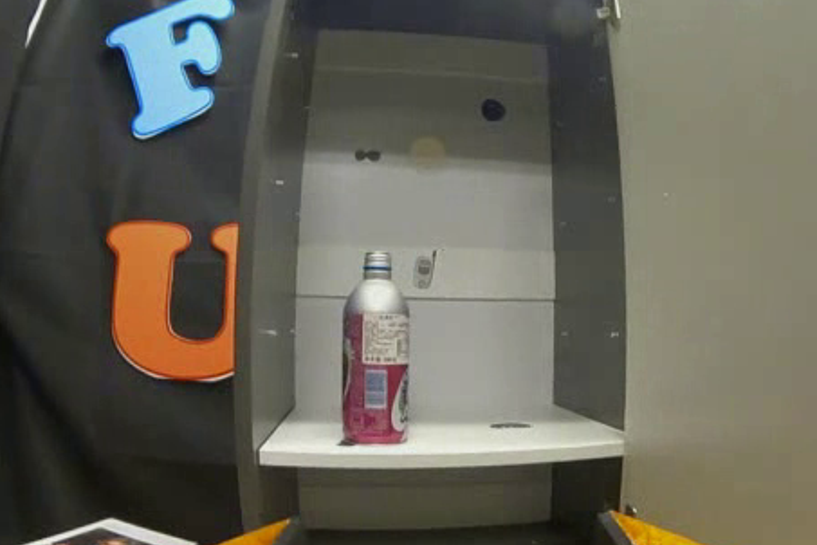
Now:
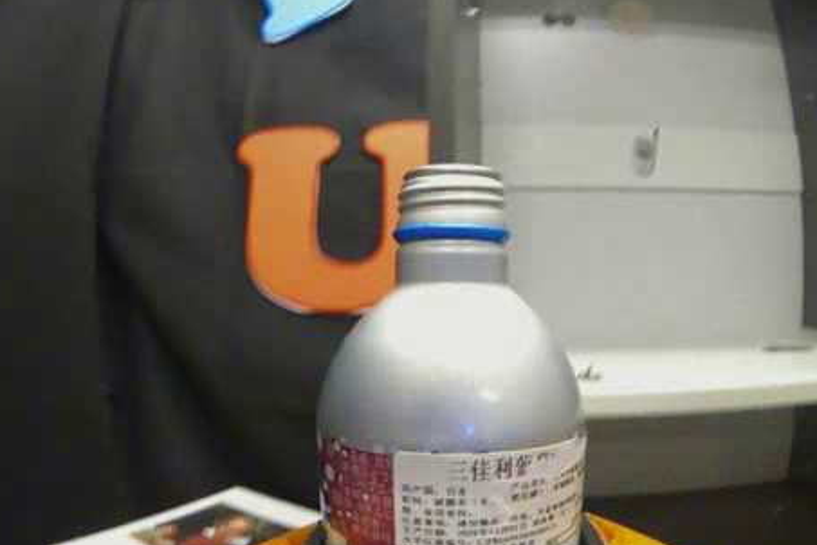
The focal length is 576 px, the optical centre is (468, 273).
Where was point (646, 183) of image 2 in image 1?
[424, 293]
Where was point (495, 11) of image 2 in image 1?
[317, 144]
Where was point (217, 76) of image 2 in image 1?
[92, 165]
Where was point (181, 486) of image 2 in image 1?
[60, 519]
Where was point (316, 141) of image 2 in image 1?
[172, 234]
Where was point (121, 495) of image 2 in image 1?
[12, 525]
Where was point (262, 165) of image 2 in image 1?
[126, 251]
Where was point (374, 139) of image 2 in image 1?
[220, 237]
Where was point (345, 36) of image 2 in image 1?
[201, 140]
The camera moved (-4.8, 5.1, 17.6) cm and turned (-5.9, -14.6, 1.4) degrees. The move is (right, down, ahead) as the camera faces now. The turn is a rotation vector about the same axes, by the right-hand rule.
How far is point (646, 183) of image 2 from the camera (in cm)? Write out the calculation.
In image 1: (424, 293)
Lens distortion: too large to triangulate
Depth ≈ 53.6 cm
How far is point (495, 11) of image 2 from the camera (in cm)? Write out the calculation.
In image 1: (317, 144)
Lens distortion: too large to triangulate
Depth ≈ 56.0 cm
